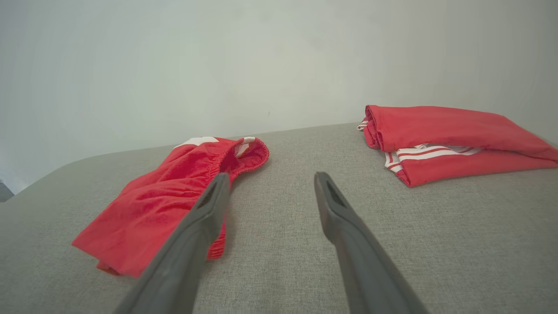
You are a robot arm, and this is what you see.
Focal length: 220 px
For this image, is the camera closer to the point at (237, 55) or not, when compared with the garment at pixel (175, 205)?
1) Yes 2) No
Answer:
2
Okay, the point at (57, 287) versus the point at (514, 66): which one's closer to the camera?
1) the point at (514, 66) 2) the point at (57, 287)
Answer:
2
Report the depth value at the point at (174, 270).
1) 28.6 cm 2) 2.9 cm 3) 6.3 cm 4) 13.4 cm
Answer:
3
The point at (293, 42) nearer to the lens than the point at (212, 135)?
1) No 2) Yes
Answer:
2
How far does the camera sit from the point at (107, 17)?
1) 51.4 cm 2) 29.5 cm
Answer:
1
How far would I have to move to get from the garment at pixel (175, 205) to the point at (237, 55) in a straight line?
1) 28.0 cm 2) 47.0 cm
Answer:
2
